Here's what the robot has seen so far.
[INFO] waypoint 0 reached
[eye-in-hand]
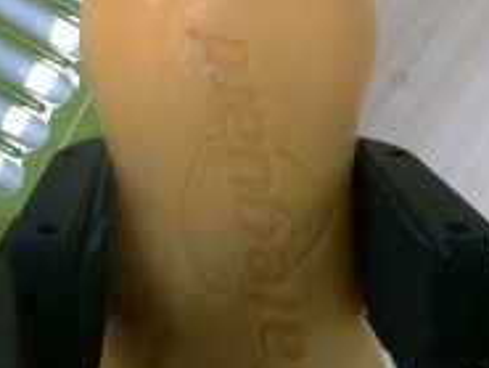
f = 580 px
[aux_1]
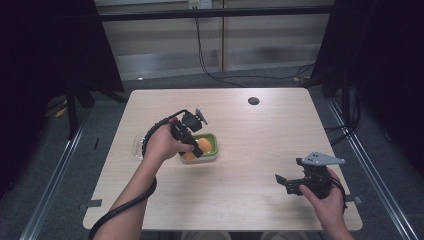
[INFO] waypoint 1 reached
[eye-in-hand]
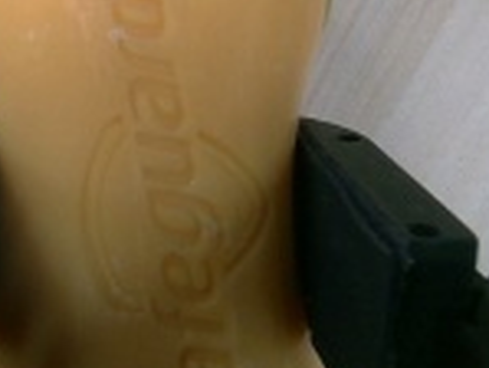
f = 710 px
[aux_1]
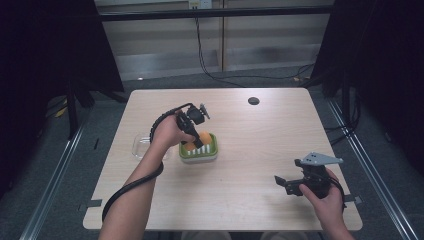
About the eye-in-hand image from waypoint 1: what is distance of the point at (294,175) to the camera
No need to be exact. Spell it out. Nine centimetres
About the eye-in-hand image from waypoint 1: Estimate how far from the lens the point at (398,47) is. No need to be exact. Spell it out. Twenty centimetres
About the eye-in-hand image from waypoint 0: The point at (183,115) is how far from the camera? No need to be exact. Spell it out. Eight centimetres
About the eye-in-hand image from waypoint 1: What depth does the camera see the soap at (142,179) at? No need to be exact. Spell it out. Eight centimetres
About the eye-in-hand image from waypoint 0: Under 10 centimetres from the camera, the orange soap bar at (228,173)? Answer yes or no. Yes
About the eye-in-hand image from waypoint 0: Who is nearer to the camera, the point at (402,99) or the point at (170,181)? The point at (170,181)
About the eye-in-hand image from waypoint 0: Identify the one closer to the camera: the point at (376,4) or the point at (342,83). The point at (342,83)
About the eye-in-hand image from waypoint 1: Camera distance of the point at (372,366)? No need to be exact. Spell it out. Eight centimetres
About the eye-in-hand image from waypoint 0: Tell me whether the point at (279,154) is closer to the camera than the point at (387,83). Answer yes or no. Yes
